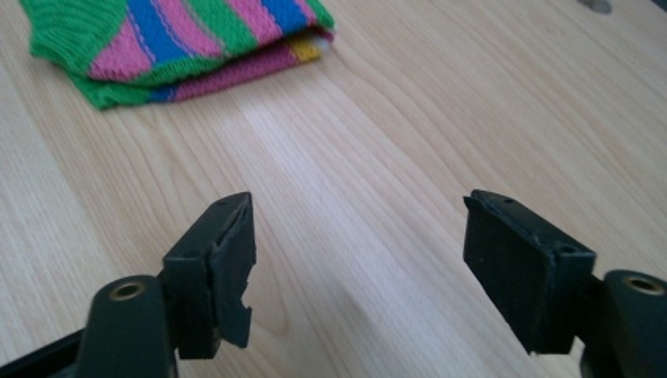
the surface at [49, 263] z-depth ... 120 millimeters
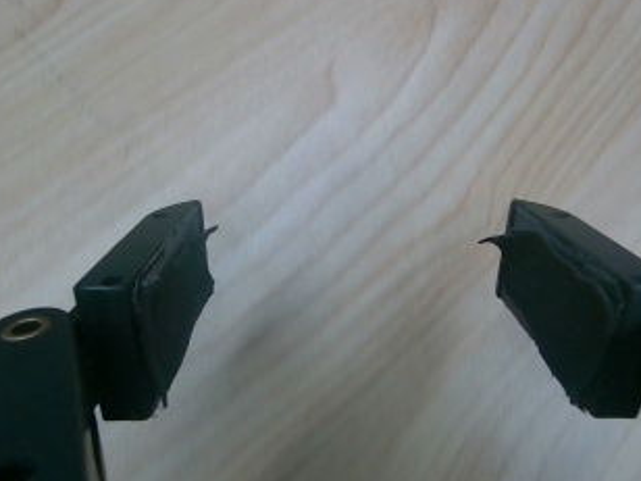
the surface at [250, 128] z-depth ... 147 millimeters
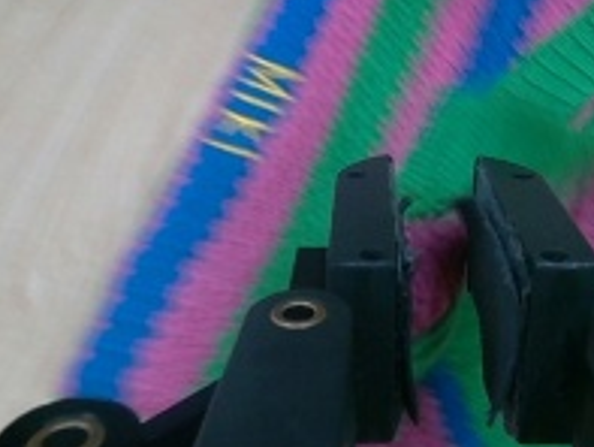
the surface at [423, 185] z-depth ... 171 millimeters
